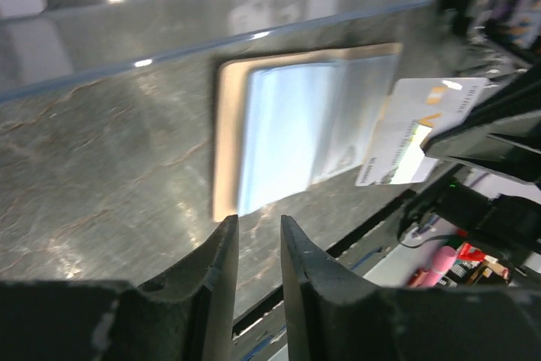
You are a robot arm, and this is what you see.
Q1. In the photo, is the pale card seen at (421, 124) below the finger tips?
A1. no

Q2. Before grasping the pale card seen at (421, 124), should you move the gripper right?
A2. yes

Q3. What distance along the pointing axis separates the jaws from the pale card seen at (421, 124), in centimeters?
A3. 7.7 cm

